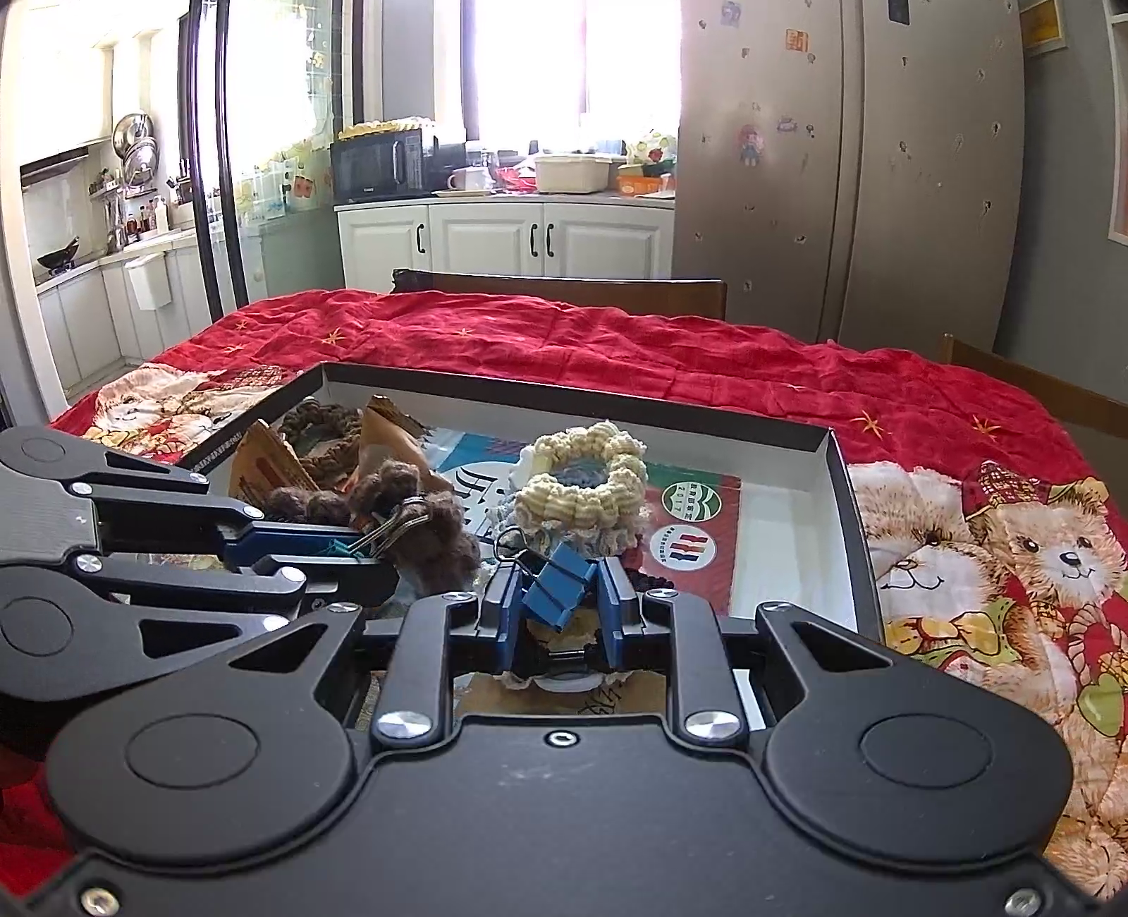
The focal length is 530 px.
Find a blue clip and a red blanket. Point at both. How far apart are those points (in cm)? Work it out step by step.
Blue clip: at (558, 590), depth ≈ 13.2 cm
Red blanket: at (965, 475), depth ≈ 26.6 cm
Gap across the image ≈ 26.4 cm
Depth gap = 26.6 - 13.2 = 13.4 cm
Straight-line distance = √(gap across the image² + depth gap²) = √(26.4² + 13.4²) = 29.6 cm
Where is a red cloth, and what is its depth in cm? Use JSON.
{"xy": [894, 405], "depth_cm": 34.8}
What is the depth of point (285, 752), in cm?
4.5
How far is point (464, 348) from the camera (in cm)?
42.8
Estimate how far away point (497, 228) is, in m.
1.699
